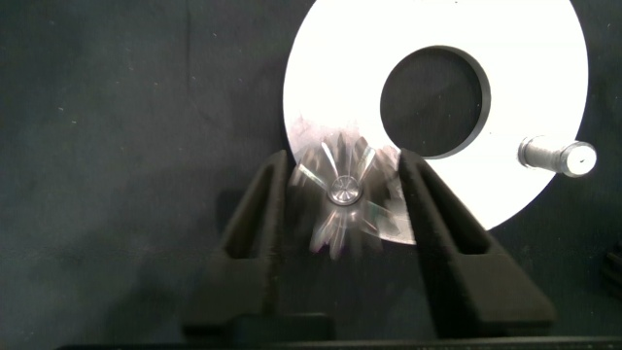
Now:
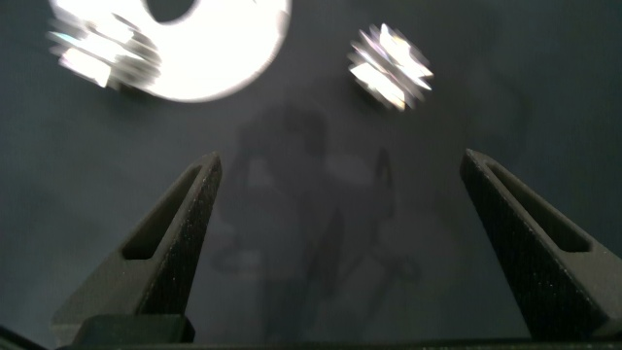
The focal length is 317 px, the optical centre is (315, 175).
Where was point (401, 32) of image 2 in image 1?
out of view
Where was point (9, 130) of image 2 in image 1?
[160, 227]
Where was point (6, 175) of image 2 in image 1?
[138, 274]
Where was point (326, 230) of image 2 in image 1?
out of view
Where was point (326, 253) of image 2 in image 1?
out of view
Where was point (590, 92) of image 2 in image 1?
out of view
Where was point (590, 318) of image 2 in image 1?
on the gripper
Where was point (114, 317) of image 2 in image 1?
on the gripper
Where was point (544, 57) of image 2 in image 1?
out of view
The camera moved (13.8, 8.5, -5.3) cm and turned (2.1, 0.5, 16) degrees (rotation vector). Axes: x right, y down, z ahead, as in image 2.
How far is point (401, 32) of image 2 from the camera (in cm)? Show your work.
In image 1: out of view, so can't triangulate
Depth ≈ 21.8 cm
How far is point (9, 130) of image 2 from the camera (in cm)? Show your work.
In image 1: (160, 227)
Lens distortion: small
Corrected for the turn = (160, 227) rotated by (-2.1, -0.5, -16) degrees = (177, 281)
Disparity in x = 177 − 9 = 168 px
Pixels from centre = 177 − 315 = -138 px
Depth = (focal length × move right − pixels from centre × move ahead) ÷ disparity = (317 × 13.8 − (-138) × (-5.3)) ÷ 168 = (4374.6 − 731.4) ÷ 168 = 3643.2 ÷ 168 = 21.7 cm
